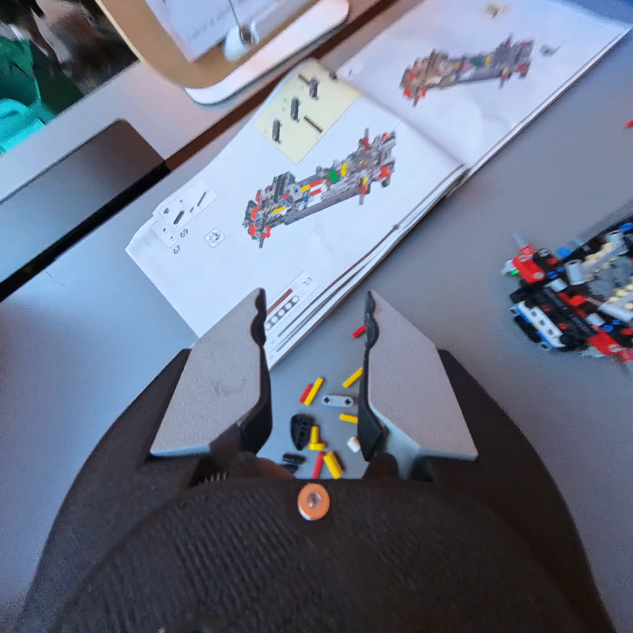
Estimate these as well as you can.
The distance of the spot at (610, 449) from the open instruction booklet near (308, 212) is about 11.3 in.
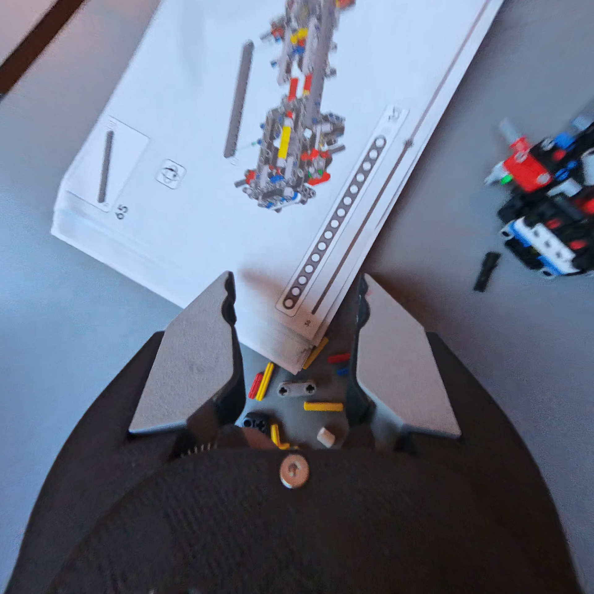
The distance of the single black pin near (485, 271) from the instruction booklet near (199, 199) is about 7.2 in.
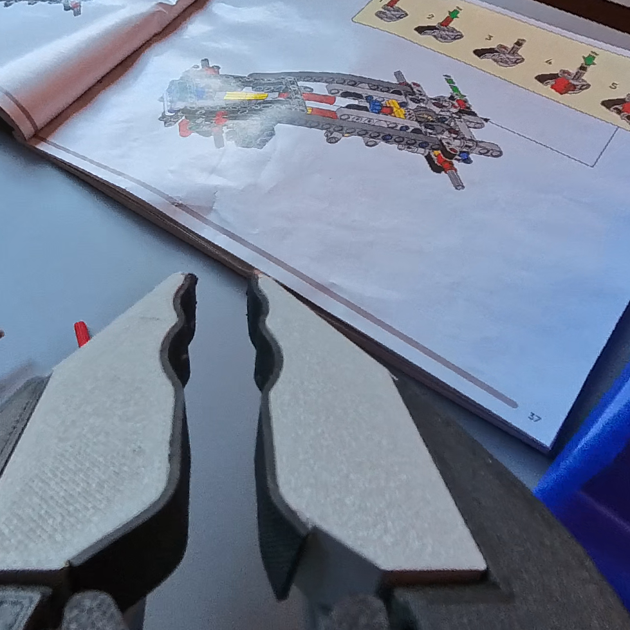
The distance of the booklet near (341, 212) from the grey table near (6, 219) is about 6.0 in.
